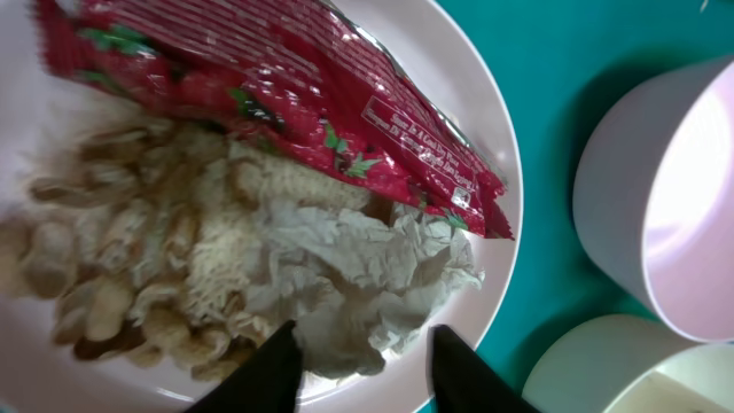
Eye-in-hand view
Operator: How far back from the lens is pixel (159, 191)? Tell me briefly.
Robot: Roughly 11.7 cm from the viewpoint.
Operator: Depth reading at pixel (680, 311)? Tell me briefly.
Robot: Approximately 16.2 cm.
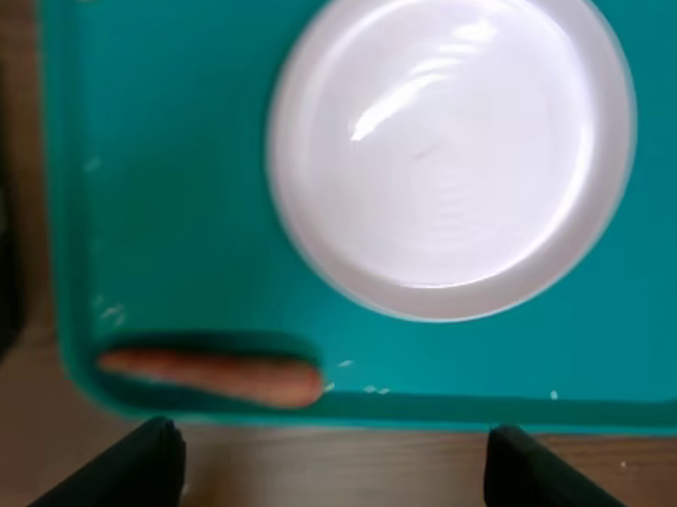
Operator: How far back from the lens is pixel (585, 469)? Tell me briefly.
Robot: Roughly 36.1 cm from the viewpoint.
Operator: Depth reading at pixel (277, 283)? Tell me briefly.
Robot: Approximately 30.6 cm.
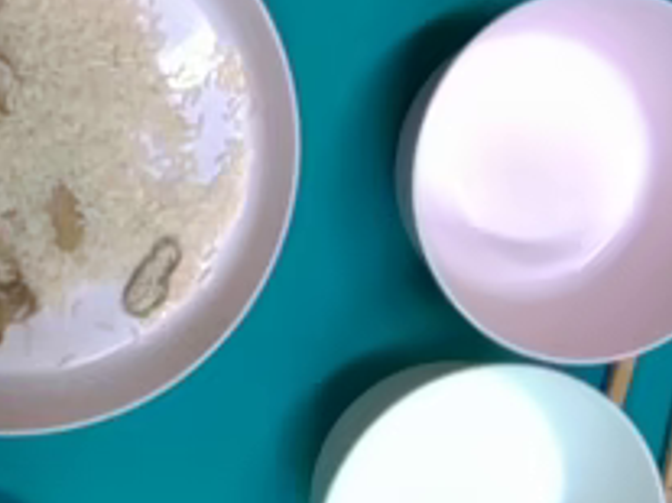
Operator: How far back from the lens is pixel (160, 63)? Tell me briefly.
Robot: Roughly 34.6 cm from the viewpoint.
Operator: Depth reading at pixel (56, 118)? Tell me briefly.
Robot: Approximately 33.2 cm.
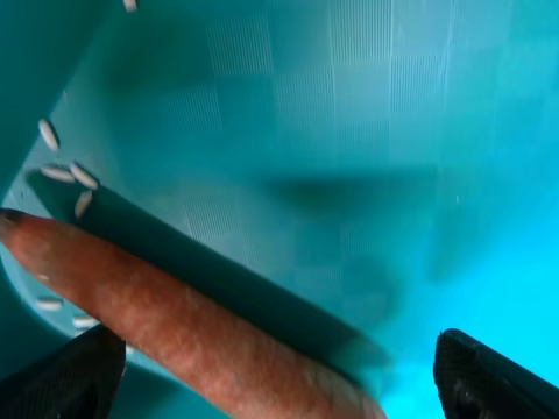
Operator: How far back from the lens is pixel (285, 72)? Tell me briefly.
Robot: Roughly 8.0 cm from the viewpoint.
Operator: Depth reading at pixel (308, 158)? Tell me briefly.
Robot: Approximately 9.0 cm.
